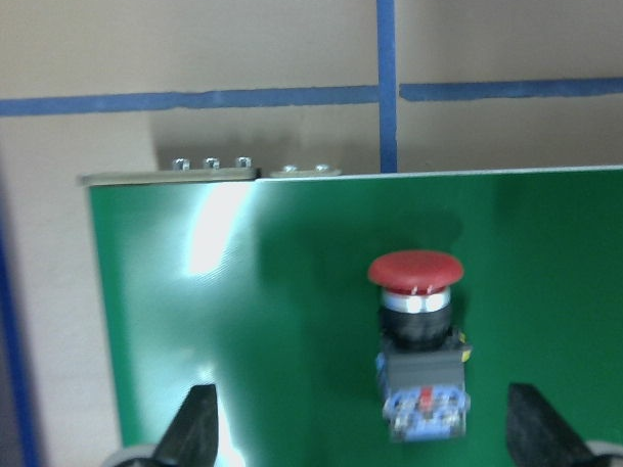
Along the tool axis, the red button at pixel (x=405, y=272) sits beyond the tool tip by 5.1 centimetres.
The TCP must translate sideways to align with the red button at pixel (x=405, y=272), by 2.0 centimetres right.
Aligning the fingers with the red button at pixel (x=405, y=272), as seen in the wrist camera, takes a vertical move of 3.1 centimetres up.
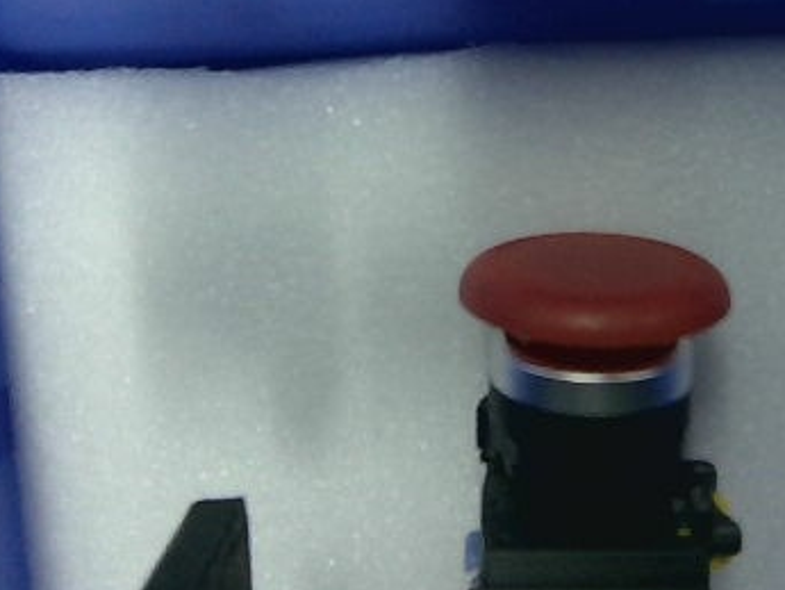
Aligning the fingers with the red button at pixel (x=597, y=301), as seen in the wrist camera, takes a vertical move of 3.8 centimetres up.
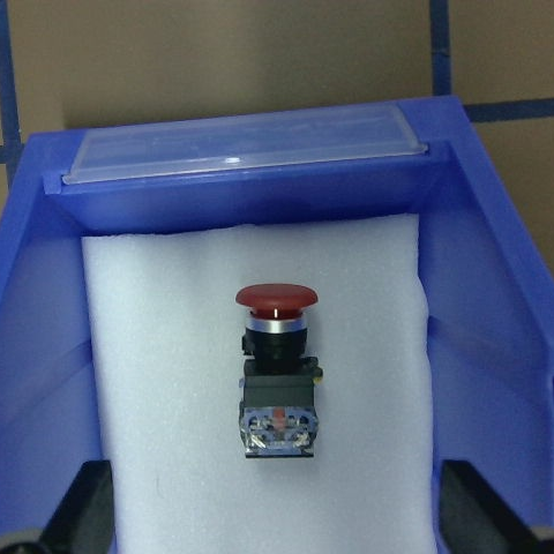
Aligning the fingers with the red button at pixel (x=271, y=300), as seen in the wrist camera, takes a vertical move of 3.9 centimetres up.
